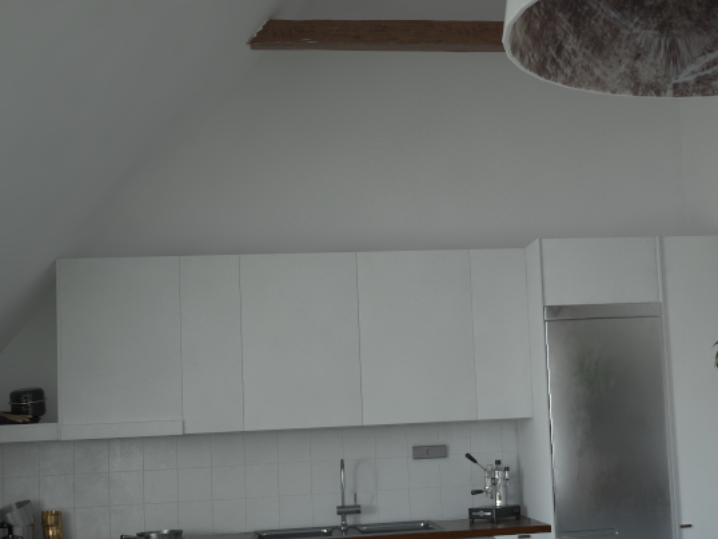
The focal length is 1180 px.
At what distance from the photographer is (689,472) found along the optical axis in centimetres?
588

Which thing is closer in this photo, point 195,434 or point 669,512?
point 669,512

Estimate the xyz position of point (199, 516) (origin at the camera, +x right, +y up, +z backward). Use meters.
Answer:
(-0.85, -1.33, -6.44)

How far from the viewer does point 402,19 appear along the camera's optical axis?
6905 mm

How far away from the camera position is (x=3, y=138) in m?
4.43

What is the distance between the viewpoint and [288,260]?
6201 mm

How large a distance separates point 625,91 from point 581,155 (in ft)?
16.4

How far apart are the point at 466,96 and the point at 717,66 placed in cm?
495

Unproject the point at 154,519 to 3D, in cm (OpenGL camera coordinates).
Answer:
(-109, -134, -643)

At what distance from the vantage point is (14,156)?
4650mm

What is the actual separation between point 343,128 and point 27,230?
204 centimetres

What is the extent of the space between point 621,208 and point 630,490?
1.79 metres

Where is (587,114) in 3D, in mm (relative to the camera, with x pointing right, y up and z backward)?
(1344, 915, -6893)

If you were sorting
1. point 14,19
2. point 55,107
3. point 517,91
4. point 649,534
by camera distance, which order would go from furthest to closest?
point 517,91
point 649,534
point 55,107
point 14,19

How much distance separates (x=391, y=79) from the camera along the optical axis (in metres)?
6.85

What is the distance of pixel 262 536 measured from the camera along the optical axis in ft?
21.0

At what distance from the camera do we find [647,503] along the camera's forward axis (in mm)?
5815

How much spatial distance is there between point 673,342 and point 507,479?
3.91 feet

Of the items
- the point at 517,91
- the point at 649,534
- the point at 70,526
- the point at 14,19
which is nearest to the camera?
the point at 14,19

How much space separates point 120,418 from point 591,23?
456cm

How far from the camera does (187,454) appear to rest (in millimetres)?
6485

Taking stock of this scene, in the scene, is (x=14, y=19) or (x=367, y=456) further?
(x=367, y=456)

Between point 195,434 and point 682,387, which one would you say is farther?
point 195,434
